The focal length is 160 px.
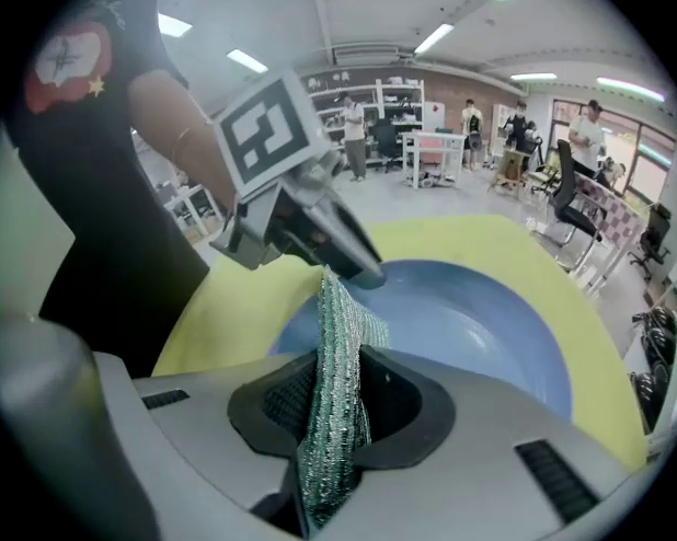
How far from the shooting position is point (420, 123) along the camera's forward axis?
9.138 feet

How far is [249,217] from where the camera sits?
0.121 m

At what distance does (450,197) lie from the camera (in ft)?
6.336

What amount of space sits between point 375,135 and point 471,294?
4110mm

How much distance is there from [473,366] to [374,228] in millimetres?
243

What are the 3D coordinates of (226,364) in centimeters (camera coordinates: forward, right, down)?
(15.9, -13.2, 11.0)

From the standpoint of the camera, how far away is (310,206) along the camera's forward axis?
124 mm

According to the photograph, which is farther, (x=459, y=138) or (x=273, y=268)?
(x=459, y=138)

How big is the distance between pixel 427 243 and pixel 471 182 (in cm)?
349.3

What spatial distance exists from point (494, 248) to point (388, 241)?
177 mm

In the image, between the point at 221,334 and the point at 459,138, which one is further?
the point at 459,138

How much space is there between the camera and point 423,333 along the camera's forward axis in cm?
14.8

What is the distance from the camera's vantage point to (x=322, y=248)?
14.5 centimetres

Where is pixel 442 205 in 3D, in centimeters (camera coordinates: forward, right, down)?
(180.8, 132.2, -83.5)

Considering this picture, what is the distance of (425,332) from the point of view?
0.486 feet

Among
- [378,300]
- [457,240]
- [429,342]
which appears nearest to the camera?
[429,342]

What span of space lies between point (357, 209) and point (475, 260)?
197.9 centimetres

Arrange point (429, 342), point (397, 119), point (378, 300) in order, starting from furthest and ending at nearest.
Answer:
point (397, 119) > point (378, 300) > point (429, 342)

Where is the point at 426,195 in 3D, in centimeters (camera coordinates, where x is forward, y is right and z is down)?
(205.5, 125.8, -107.5)

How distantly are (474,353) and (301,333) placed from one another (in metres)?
0.171

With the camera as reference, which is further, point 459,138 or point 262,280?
point 459,138

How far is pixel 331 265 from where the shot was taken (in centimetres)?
15.5

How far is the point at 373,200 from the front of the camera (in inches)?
83.84
